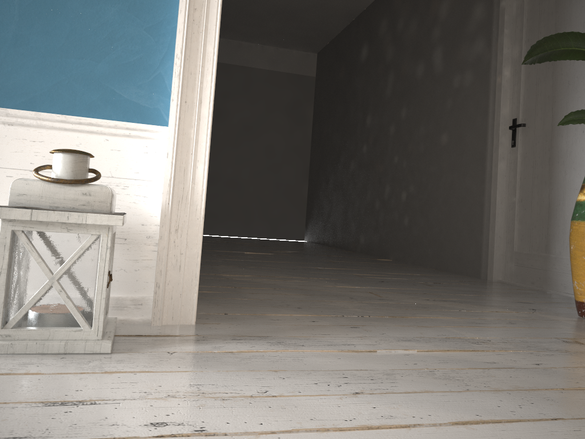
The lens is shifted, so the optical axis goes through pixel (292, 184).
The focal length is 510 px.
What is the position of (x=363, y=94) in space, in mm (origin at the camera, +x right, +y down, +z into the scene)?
(859, -1097, 6105)

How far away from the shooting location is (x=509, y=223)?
142 inches

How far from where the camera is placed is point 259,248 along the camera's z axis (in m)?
5.26

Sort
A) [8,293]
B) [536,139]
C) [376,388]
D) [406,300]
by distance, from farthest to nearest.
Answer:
[536,139] > [406,300] > [8,293] > [376,388]

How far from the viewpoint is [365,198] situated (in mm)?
5790

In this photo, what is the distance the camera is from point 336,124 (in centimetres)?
693

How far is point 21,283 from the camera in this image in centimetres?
117

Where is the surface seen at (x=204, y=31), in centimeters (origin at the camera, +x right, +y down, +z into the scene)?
(-27, -48, 158)

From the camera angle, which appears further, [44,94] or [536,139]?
[536,139]

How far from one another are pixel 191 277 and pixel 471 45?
3356 mm

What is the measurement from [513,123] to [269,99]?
4745 mm

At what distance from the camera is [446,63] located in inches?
172

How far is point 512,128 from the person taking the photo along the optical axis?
3.59 m

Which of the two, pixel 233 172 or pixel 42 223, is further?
pixel 233 172

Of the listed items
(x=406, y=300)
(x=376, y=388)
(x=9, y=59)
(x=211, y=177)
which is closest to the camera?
(x=376, y=388)

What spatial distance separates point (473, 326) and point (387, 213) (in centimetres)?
340

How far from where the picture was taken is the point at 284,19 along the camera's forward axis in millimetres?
6817

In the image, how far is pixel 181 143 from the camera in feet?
5.07

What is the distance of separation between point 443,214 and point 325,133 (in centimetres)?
338

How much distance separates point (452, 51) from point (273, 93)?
397 centimetres

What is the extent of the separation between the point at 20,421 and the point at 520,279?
333 cm

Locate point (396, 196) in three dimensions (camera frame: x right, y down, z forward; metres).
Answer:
(1.04, 0.11, 5.05)

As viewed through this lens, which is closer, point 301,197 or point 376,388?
point 376,388
